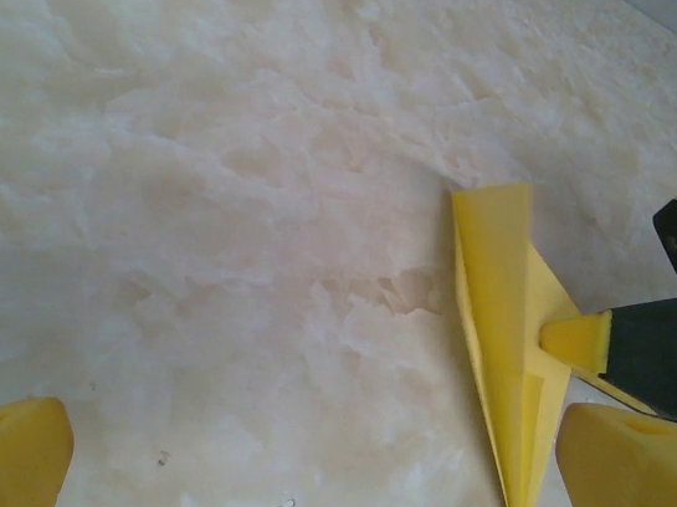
Distance of the spot at (92, 429) from camera < 100 millimeters?
Answer: no
Let me know the depth of the spot at (401, 393). Give it in millimeters.
Answer: approx. 255 millimeters
Give the depth of the spot at (221, 199) relative to the camera. Give it in millimeters.
Answer: approx. 234 millimeters
